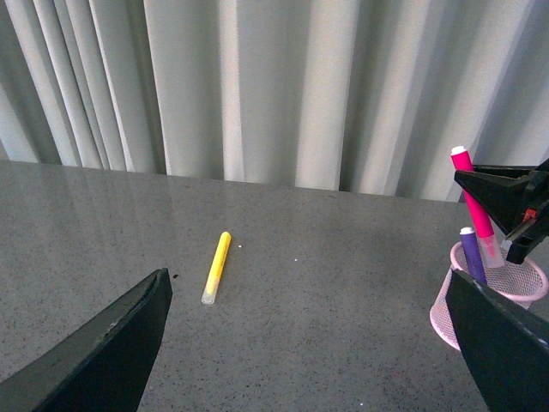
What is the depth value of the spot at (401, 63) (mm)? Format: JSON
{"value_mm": 545}
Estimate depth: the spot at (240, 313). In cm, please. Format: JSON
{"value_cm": 40.6}
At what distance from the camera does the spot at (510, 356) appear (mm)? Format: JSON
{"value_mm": 76}
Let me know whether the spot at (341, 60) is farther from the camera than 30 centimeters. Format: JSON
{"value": true}
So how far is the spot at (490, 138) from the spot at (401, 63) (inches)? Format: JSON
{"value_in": 9.5}
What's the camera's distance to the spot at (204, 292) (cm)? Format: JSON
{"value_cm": 42.5}
